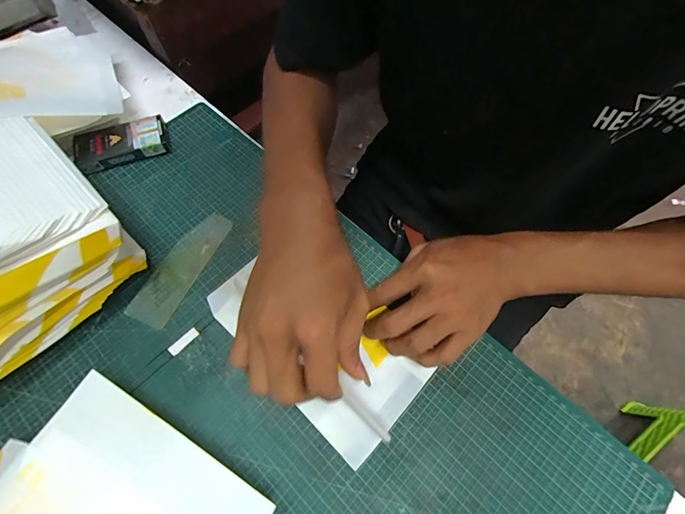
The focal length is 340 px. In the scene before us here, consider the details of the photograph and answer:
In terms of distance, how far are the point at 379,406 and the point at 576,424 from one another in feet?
0.519

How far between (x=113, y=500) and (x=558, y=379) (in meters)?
1.058

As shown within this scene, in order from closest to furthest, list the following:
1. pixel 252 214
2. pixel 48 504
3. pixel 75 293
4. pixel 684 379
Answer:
pixel 48 504 → pixel 75 293 → pixel 252 214 → pixel 684 379

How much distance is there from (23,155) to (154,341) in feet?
0.793

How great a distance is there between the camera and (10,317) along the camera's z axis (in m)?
0.253

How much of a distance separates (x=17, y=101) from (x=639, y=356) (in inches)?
55.75

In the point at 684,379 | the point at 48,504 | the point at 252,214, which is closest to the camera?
the point at 48,504

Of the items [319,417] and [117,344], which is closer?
[319,417]

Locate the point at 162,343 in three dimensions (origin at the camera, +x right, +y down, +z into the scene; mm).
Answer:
(-161, 77, 300)

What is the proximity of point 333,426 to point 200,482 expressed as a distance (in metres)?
0.100

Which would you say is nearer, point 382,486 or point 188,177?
point 382,486

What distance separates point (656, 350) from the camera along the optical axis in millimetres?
979

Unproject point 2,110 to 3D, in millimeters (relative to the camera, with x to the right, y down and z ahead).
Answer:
(-319, -137, 315)

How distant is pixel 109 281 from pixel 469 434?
330 mm

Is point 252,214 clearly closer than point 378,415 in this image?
No

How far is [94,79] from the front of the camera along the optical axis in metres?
0.393

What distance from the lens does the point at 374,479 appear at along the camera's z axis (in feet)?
0.836

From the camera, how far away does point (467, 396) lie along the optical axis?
0.281 m

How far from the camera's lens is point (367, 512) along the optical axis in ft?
0.808

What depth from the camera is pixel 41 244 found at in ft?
0.801

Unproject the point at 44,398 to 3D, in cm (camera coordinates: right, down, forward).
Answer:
(-25.1, 11.9, 28.3)

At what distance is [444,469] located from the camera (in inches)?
10.12

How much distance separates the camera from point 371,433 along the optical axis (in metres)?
0.262
